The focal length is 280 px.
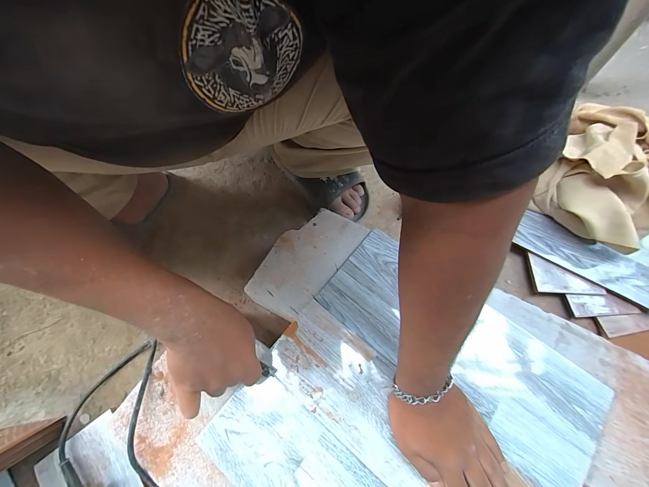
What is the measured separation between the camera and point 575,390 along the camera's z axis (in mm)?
390

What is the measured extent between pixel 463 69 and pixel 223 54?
0.417 ft

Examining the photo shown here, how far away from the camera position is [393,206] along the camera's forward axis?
0.605m

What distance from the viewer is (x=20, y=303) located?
1.688 feet

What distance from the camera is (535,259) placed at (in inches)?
20.39

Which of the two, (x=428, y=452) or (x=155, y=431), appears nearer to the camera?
(x=428, y=452)

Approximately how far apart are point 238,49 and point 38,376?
2.026ft

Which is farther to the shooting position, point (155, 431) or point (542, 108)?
point (155, 431)

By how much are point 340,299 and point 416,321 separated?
0.184 m

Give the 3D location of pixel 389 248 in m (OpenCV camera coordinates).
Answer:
(0.107, 0.008, 0.468)

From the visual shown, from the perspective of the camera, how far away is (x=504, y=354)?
0.405 m

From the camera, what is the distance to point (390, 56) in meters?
0.132

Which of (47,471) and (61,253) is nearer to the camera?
(61,253)

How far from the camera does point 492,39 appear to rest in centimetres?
10.8

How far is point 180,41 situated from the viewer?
0.145 metres

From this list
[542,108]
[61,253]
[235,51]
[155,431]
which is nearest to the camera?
[542,108]

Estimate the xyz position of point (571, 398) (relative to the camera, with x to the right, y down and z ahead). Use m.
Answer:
(0.337, 0.211, 0.385)

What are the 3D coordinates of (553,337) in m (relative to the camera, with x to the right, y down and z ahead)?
(0.345, 0.142, 0.426)

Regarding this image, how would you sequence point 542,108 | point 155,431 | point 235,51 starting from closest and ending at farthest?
point 542,108 < point 235,51 < point 155,431

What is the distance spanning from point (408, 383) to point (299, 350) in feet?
0.495

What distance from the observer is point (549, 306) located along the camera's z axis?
1.672 ft

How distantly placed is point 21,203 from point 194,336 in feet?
0.557

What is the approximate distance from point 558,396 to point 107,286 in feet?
1.810
